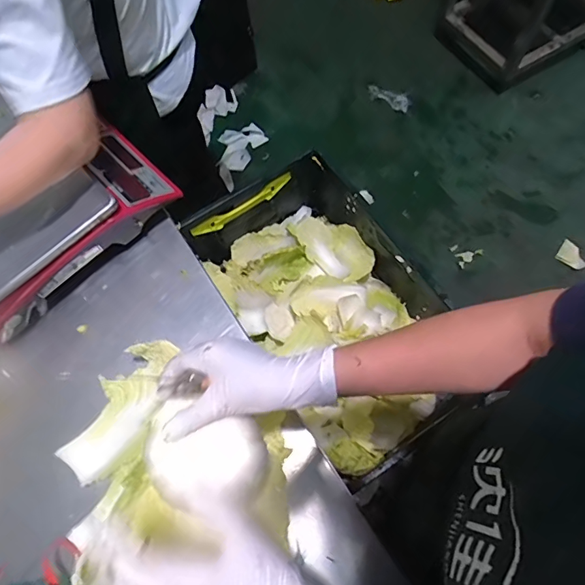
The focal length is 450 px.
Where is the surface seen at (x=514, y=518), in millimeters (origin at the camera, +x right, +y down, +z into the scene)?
(142, 145, 292)

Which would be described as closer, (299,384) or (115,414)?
(299,384)

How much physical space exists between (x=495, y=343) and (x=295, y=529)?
33.0 centimetres

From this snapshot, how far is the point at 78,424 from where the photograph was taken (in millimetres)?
638

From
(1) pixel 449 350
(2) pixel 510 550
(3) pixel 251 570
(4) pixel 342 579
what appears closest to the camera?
(2) pixel 510 550

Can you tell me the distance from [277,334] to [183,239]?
360mm

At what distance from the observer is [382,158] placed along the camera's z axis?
1.757m

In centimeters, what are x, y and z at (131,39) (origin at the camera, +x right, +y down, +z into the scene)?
(-23.7, -37.3, 67.0)

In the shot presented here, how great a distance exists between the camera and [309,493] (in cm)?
54.4

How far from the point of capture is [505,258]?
162.0cm

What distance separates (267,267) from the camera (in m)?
1.029

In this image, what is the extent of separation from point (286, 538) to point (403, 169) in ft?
4.958

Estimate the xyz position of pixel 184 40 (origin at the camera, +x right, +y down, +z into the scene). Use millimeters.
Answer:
(-188, -439, 790)

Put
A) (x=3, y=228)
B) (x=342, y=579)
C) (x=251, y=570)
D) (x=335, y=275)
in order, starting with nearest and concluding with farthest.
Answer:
(x=251, y=570) < (x=342, y=579) < (x=3, y=228) < (x=335, y=275)

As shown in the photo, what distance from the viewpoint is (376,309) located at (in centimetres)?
100.8

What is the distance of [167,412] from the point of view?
39.4 centimetres

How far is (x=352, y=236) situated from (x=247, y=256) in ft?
0.845

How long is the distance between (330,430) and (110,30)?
0.742 meters

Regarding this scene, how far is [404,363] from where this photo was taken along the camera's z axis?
376 mm

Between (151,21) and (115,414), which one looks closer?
(115,414)

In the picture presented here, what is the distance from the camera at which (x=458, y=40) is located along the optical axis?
2.052m

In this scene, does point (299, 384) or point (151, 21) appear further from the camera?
point (151, 21)

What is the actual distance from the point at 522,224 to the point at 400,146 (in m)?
0.540
